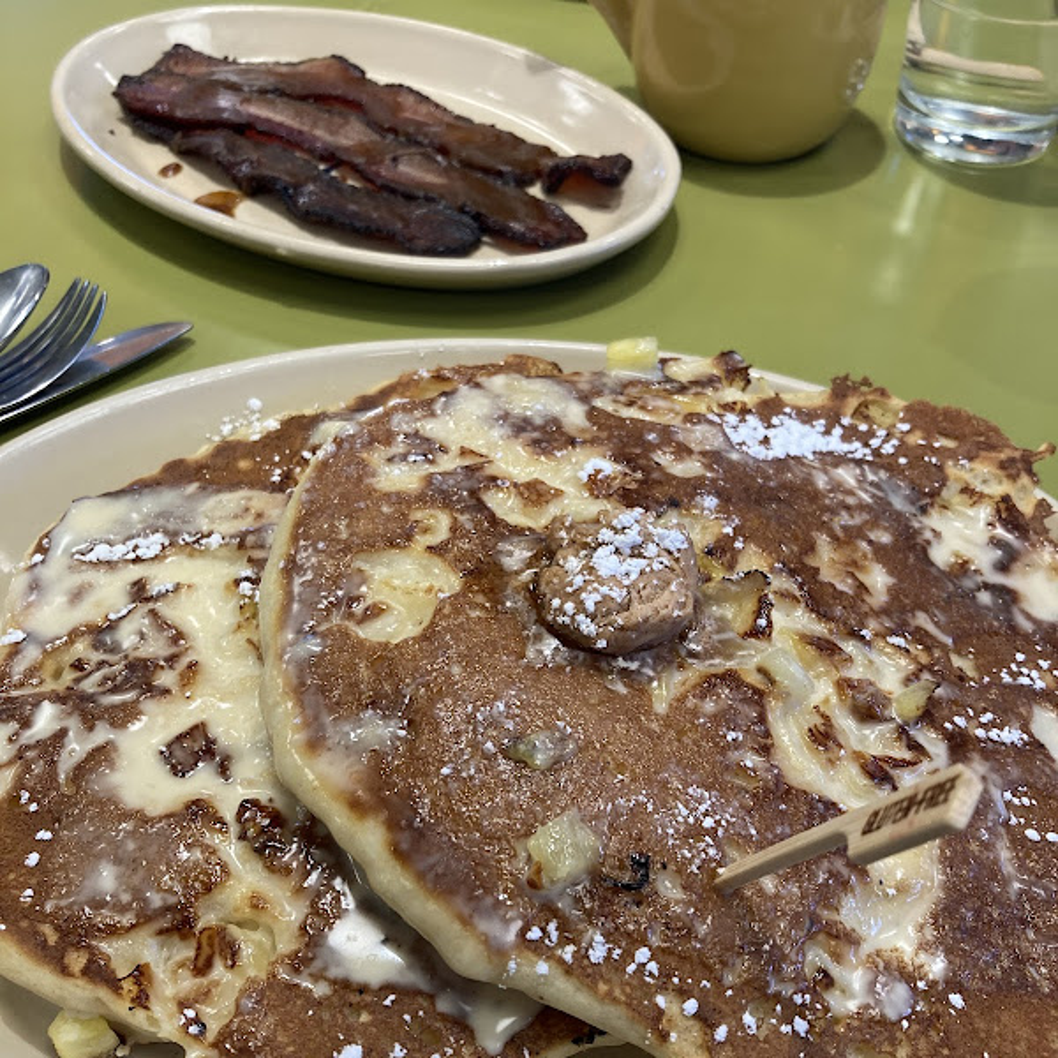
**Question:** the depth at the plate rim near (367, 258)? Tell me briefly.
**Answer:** Depth: 21.2 in.

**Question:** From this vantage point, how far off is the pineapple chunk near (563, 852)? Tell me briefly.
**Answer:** About 13.7 in from the camera.

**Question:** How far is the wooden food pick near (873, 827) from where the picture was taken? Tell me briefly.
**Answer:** 12.0 in from the camera.

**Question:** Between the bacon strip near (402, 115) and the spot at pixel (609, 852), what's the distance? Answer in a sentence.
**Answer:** It's about 15.3 in.

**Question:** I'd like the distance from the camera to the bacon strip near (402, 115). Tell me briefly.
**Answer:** 25.6 in or so.

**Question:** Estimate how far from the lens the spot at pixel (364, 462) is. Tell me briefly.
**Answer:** Close to 16.2 in.

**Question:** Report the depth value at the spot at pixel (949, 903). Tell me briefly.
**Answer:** Somewhere near 14.3 in.

